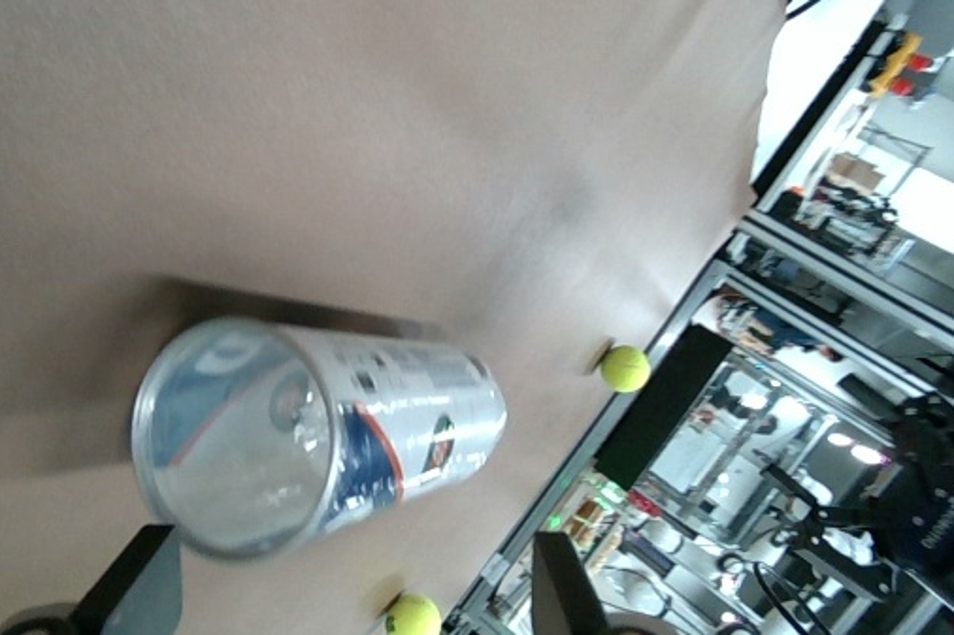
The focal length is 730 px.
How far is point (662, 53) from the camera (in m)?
0.459
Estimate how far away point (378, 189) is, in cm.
28.3
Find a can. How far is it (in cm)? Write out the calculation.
Location: (268, 443)
Opposite edges: (278, 324), (351, 522)
Size in pixels = sqrt((351 - 278)^2 + (522 - 324)^2) = 211 px
Physical size: about 6.9 cm
Depth = focal length * physical size / size in pixels = 730 * 6.9 / 211 = 23.9 cm
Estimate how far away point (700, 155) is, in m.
0.741
